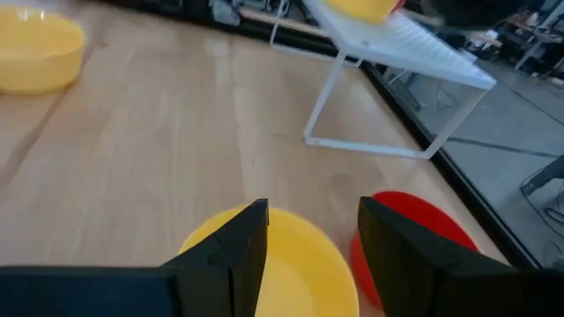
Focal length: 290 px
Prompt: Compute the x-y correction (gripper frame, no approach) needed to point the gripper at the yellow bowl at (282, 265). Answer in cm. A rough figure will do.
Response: You'd move 1 centimetre left and 11 centimetres down.

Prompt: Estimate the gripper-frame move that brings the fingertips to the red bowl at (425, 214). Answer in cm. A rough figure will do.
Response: Move the gripper 13 centimetres right, 10 centimetres down and 15 centimetres forward.

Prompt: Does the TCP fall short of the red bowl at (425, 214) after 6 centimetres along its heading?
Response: Yes.

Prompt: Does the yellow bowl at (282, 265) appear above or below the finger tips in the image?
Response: The yellow bowl at (282, 265) appears below the finger tips in the image.

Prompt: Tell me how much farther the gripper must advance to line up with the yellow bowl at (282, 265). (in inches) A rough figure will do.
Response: Estimated 4 inches.

